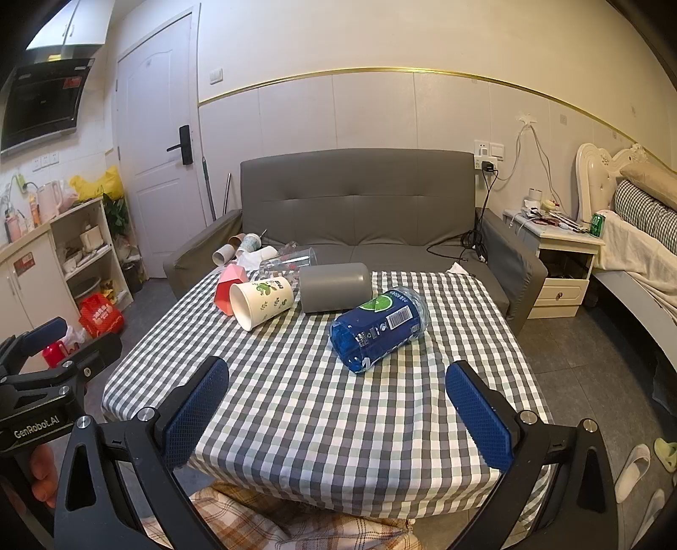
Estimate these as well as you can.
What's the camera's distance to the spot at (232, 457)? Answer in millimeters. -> ~192 mm
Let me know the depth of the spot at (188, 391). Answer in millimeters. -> ~75 mm
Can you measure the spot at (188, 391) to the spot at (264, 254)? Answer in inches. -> ~40.4 in
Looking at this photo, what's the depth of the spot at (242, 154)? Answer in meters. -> ~1.221 m
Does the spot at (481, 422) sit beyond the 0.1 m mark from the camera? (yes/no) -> no
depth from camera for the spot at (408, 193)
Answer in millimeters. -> ~1098 mm
